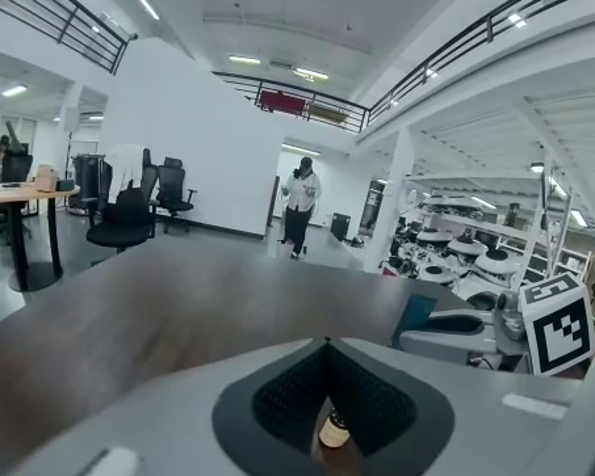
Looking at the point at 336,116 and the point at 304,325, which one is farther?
the point at 336,116

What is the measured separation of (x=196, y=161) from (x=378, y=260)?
11.382ft

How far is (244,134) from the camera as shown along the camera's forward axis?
328.5cm

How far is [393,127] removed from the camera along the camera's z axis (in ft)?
9.200

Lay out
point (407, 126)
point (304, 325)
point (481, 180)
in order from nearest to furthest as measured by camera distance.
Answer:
point (304, 325) < point (481, 180) < point (407, 126)

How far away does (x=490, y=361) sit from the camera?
11.4 cm

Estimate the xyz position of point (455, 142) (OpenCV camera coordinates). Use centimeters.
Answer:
(270.9, -173.9, 265.0)

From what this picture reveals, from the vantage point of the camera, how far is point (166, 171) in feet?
9.861

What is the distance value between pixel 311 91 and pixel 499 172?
4901mm

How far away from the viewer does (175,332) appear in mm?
276

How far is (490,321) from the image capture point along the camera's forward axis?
14.9cm

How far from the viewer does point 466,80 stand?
123.3cm

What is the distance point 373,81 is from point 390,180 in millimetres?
4482

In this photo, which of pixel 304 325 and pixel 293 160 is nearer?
pixel 304 325

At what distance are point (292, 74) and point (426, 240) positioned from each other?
318.19 inches

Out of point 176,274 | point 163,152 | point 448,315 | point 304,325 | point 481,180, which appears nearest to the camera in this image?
point 448,315

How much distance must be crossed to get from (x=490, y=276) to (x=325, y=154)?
17.369ft

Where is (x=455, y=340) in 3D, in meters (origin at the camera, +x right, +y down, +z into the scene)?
(0.149, 0.100, 0.142)

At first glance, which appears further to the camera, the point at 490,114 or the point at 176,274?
the point at 490,114

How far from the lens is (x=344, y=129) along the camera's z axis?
485.6 cm

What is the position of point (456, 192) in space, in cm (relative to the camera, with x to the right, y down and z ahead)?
(206.8, -63.1, 209.0)

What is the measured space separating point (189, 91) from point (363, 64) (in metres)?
5.522

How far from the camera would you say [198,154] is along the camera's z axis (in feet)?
10.679
